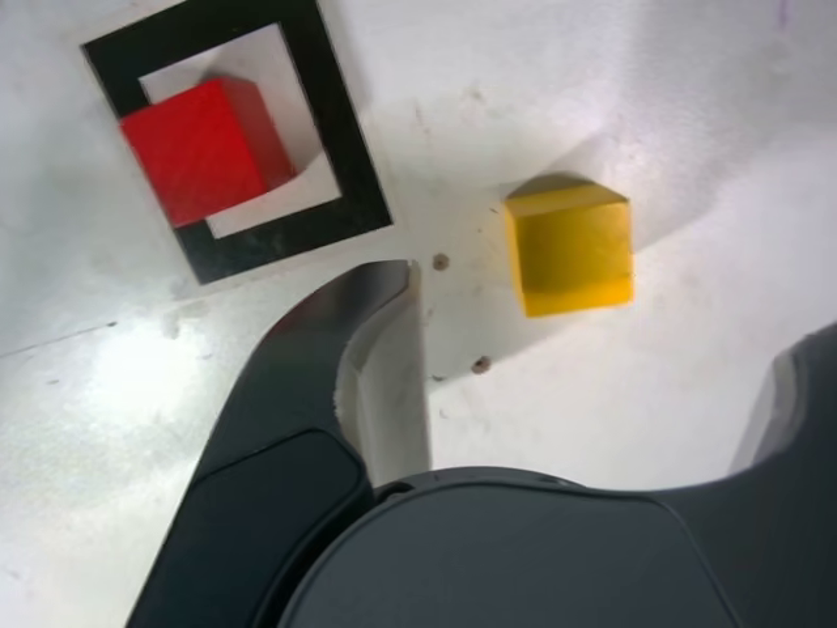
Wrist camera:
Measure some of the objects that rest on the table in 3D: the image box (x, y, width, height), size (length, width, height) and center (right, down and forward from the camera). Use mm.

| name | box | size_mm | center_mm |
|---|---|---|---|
| yellow cube | [505, 183, 128, 134] | [42, 40, 41] | [56, -28, 201] |

